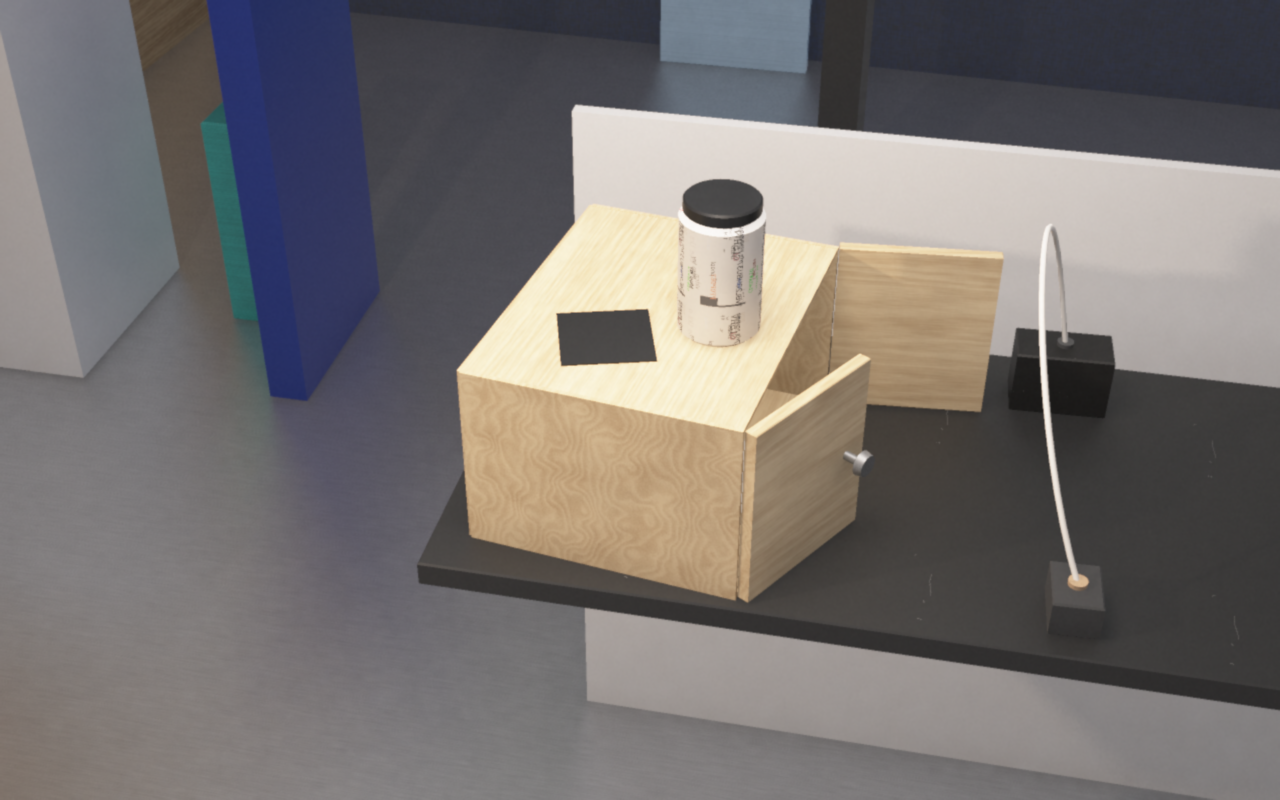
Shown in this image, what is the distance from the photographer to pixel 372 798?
2632mm

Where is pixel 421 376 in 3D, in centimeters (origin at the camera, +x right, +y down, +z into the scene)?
(-48.8, -5.2, 361.9)

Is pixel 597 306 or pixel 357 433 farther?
pixel 357 433

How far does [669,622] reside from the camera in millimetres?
2663

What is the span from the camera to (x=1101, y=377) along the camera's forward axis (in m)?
1.866

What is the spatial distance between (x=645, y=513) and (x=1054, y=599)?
1.344 feet

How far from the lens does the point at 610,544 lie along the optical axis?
1.660 meters

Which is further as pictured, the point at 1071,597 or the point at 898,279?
the point at 898,279

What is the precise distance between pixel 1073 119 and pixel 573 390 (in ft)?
11.409

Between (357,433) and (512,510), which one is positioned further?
(357,433)

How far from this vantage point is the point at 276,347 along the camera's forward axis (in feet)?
11.375

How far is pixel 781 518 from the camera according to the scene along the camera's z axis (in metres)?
1.617

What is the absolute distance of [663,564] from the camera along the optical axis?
165.0 centimetres

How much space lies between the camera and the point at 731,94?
482.9cm

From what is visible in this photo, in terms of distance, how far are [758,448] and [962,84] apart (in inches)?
142.16

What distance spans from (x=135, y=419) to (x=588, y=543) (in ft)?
6.860

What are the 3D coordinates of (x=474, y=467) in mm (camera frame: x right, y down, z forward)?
(-170, 69, 1666)
